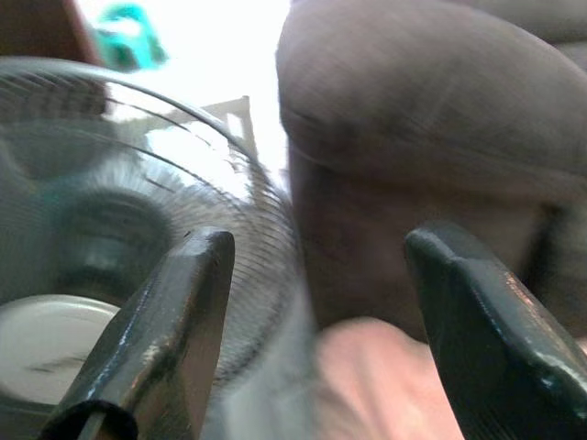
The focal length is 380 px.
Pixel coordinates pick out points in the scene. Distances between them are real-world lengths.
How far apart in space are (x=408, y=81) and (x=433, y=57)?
2.0 cm

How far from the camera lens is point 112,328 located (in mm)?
61

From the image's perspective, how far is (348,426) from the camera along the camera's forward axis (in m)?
0.333

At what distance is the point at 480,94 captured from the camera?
0.217 m

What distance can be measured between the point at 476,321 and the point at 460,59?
19.8 centimetres

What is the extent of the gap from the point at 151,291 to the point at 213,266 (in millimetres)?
14

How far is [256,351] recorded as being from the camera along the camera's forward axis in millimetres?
333

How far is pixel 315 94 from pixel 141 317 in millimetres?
189

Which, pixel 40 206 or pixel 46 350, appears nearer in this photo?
pixel 46 350

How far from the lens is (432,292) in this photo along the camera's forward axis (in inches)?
3.30

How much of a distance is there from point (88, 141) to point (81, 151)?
0.034ft

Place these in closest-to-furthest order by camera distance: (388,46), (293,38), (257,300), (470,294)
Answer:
(470,294), (388,46), (293,38), (257,300)

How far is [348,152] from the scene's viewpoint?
236 mm

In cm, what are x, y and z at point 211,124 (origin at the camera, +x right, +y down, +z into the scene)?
(-5.8, -6.3, 25.6)

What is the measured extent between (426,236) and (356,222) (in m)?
0.211

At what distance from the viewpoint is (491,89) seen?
21.8cm

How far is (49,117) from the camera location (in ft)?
0.791

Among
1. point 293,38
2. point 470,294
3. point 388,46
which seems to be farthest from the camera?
point 293,38

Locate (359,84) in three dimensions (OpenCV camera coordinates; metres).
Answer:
(0.037, -0.076, 0.214)

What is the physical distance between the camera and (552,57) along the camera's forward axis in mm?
233

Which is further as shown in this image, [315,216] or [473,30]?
[315,216]

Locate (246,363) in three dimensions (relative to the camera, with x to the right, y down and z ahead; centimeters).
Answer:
(-4.4, 13.1, 32.9)

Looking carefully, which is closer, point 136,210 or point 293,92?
point 293,92
